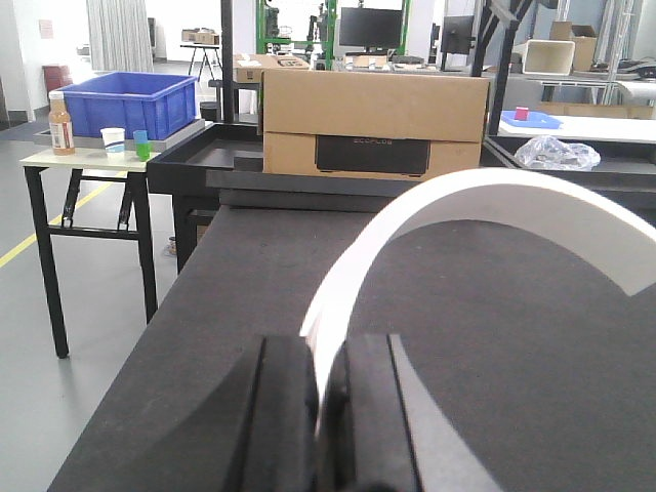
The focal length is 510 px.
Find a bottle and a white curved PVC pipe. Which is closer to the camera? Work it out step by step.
Bottle: pixel (62, 123), depth ≈ 160.0 cm
White curved PVC pipe: pixel (482, 200), depth ≈ 16.9 cm
Compare the depths: 16.9 < 160.0
Closer to the camera: white curved PVC pipe
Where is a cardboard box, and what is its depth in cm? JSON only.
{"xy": [374, 123], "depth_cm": 106.8}
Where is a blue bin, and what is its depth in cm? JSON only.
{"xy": [128, 103], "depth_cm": 166.3}
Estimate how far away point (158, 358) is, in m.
0.631
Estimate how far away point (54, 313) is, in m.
1.807
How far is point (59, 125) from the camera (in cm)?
159.7
